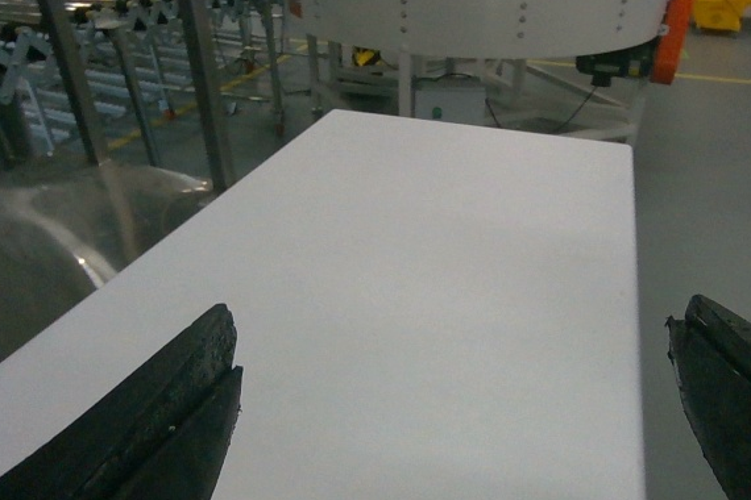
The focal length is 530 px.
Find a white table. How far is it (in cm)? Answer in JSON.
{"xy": [414, 270], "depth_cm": 54.3}
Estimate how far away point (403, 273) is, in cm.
53.8
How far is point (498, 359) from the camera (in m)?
0.436
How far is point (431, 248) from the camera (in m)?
0.579
